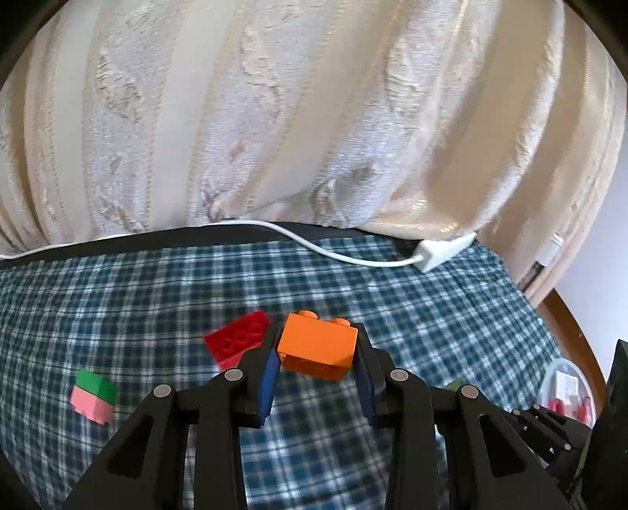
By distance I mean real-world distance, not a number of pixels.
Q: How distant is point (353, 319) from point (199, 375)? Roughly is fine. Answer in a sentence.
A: My estimate is 17cm.
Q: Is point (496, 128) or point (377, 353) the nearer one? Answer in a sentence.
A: Point (377, 353) sits closer.
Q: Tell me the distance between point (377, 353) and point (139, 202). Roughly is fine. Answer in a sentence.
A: I'd say 34cm.
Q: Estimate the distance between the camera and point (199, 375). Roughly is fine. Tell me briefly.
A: Depth: 18cm.
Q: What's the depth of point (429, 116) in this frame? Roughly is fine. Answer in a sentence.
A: I'd estimate 24cm.
